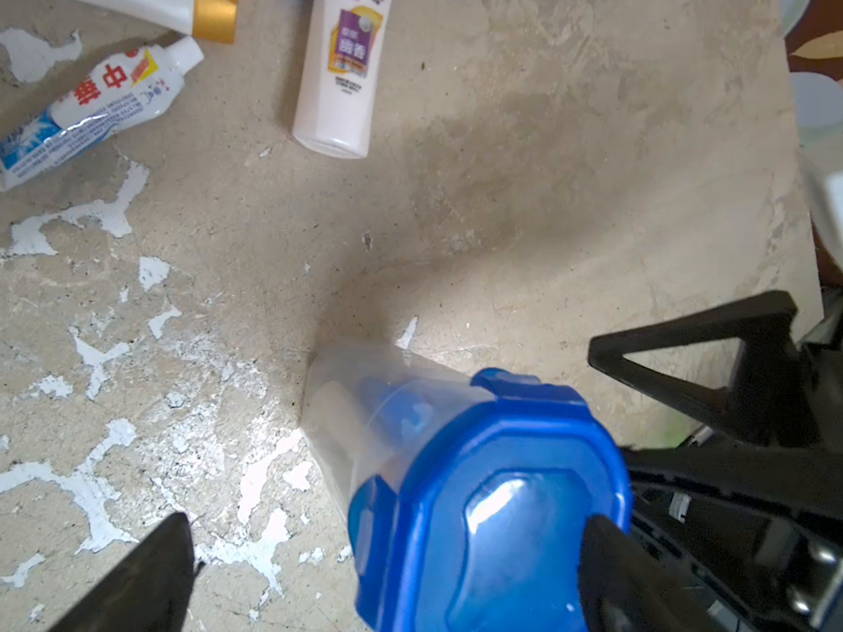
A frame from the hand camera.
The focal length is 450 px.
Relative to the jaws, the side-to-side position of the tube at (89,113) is 124 millimeters to the left.
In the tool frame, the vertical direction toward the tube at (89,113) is up.
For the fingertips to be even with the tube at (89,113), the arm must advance 137 millimeters.
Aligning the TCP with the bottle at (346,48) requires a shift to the left.
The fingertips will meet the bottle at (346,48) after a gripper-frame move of 19 millimeters to the left, 86 millimeters up and 183 millimeters forward.
